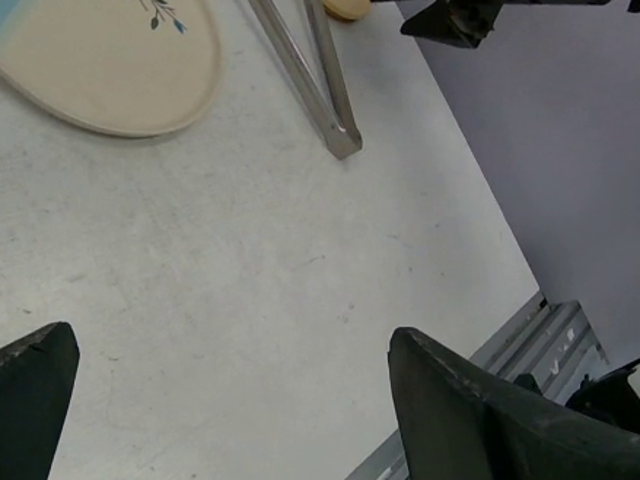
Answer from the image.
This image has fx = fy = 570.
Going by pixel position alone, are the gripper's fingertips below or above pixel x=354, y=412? above
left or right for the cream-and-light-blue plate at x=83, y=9 left
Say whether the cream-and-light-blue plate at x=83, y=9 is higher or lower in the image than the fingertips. higher
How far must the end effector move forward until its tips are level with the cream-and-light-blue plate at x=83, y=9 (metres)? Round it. 0.31
